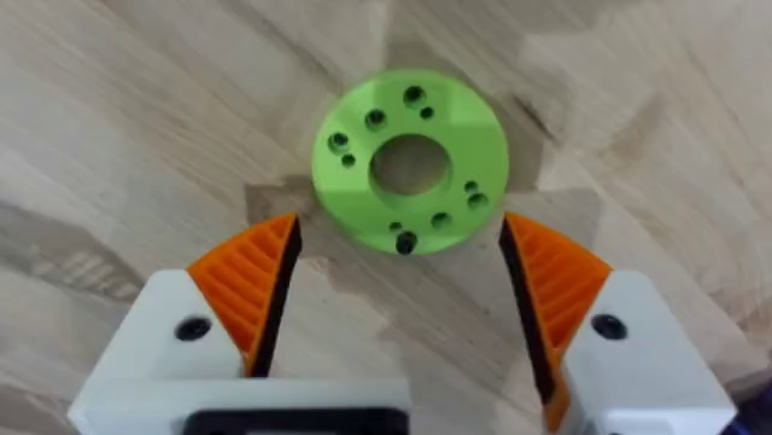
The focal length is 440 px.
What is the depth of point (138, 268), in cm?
24.3
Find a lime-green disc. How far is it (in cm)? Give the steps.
Pixel: (411, 102)
Opposite edges: (313, 162), (507, 162)
Span in pixels = 507 - 313 = 194 px
True span: about 8.6 cm
Depth = focal length * true span / span in pixels = 440 * 8.6 / 194 = 19.5 cm
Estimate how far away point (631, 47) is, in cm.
19.1
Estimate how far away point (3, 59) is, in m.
0.195
